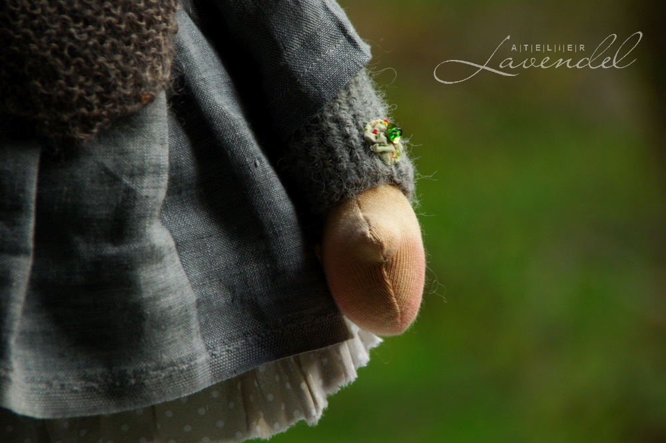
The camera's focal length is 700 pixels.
<question>From where this photo was taken, how far away is the knitted cuff? (in meters)</question>
<answer>Approximately 0.184 metres.</answer>
<question>What is the Euclidean distance between the doll's hand at <375, 259> and the knitted cuff at <343, 150>? (in meters)</question>
<answer>Somewhere around 0.030 metres.</answer>
<question>Estimate how far from the lens the doll's hand at <375, 259> is. (in meters)</question>
<answer>The depth is 0.176 metres.</answer>
<question>Work out which of the surface at <5, 54> and the surface at <368, 154> is closer to the camera.</question>
<answer>The surface at <5, 54>.</answer>
<question>Along the viewing direction, how far away is the surface at <60, 353>? (in meters)</question>
<answer>It's roughly 0.166 metres from the lens.</answer>
<question>What depth would a depth sensor at the camera report for the surface at <76, 251>? (in meters)</question>
<answer>I'd say 0.165 metres.</answer>
